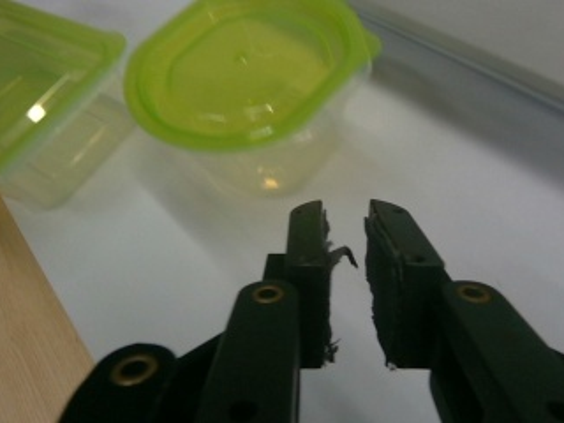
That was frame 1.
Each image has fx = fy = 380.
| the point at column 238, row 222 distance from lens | 20.2 cm |
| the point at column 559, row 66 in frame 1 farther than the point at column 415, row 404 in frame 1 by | 3.9 cm |
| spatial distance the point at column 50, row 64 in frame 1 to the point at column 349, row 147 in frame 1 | 18.3 cm |
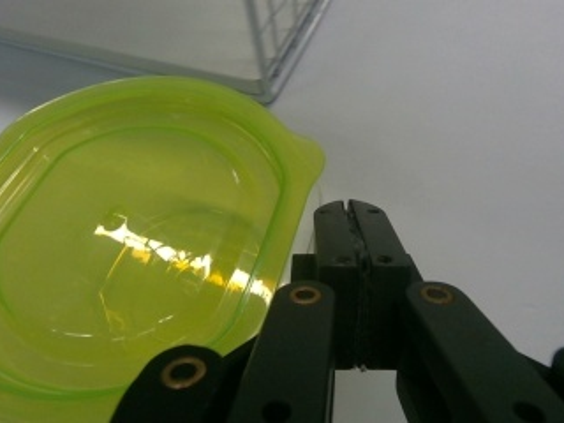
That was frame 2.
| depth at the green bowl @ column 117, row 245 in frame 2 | 17.4 cm |
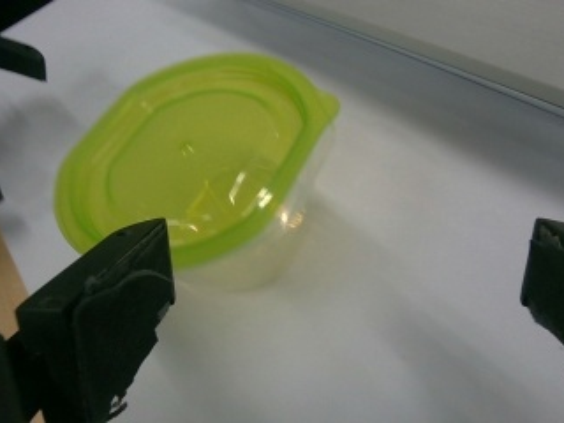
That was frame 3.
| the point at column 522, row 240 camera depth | 15.2 cm |
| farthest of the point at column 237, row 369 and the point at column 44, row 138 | the point at column 44, row 138 |
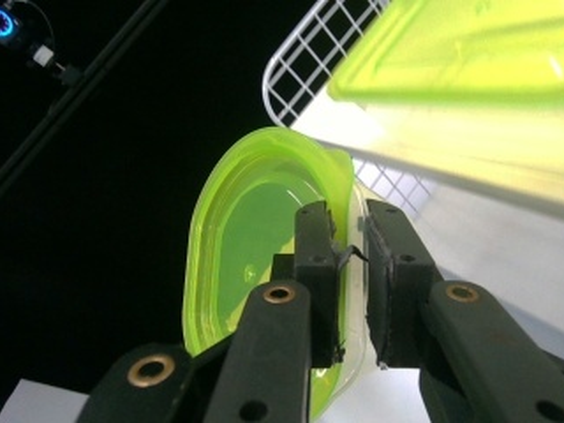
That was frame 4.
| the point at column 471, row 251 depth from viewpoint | 35.4 cm |
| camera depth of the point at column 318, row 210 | 11.1 cm |
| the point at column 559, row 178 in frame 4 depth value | 13.5 cm |
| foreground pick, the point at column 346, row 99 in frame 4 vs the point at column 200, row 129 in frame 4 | the point at column 346, row 99 in frame 4 |
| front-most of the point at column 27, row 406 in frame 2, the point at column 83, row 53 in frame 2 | the point at column 27, row 406 in frame 2 |
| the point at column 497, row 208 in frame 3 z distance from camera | 16.2 cm |
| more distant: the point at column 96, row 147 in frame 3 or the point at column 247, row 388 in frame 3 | the point at column 96, row 147 in frame 3 |
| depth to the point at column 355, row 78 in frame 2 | 21.1 cm |
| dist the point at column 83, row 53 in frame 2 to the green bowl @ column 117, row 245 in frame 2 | 13.1 cm |
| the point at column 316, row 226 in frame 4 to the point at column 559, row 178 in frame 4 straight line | 10.5 cm |
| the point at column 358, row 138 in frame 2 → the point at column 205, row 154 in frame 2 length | 7.6 cm |
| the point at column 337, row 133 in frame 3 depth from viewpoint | 21.3 cm |
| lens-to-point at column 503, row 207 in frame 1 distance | 17.1 cm |
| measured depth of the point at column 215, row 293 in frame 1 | 18.6 cm |
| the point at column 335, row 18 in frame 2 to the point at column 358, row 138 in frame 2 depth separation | 4.7 cm |
